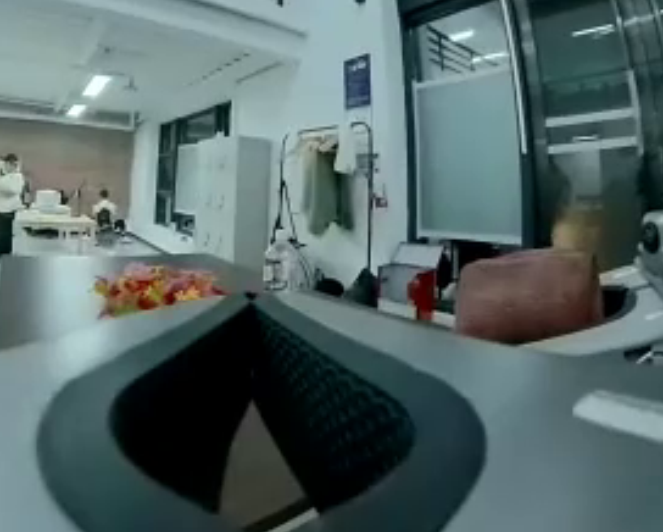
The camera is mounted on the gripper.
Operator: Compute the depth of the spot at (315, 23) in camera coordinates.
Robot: About 307.3 cm
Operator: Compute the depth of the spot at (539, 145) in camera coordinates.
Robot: About 237.8 cm
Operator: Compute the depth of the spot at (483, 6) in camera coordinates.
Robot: About 237.9 cm
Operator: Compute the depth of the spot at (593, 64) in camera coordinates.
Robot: About 199.6 cm
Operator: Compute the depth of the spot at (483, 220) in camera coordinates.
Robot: About 279.4 cm
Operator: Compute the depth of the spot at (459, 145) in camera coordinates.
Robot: About 279.2 cm
